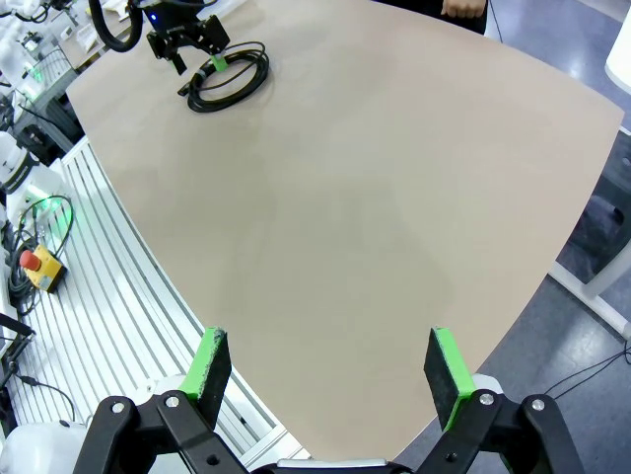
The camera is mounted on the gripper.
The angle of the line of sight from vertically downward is 32 degrees.
